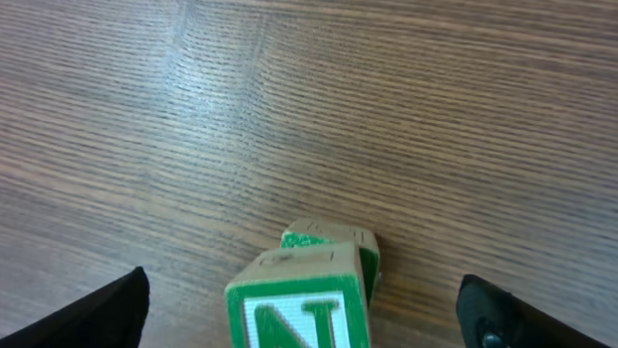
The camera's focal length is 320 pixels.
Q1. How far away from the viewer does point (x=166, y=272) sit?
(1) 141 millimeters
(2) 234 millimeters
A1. (1) 141 millimeters

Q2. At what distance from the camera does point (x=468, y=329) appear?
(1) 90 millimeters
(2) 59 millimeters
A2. (1) 90 millimeters

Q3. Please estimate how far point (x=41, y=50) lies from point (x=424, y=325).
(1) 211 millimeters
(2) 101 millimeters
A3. (1) 211 millimeters

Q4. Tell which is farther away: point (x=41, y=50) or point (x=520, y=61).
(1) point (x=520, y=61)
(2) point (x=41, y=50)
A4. (2) point (x=41, y=50)

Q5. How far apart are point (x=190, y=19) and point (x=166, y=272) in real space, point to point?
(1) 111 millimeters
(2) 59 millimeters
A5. (1) 111 millimeters

